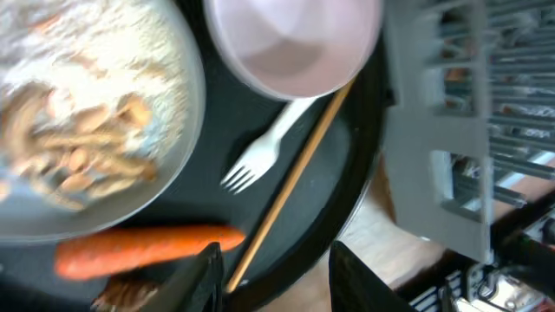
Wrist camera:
The white fork, left of the hand or right of it?
Left
What about the black tray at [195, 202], within 38 cm of the jaw tips? Reply YES or NO.
YES
I want to know how far the white fork is from the camera.
~23.2 cm
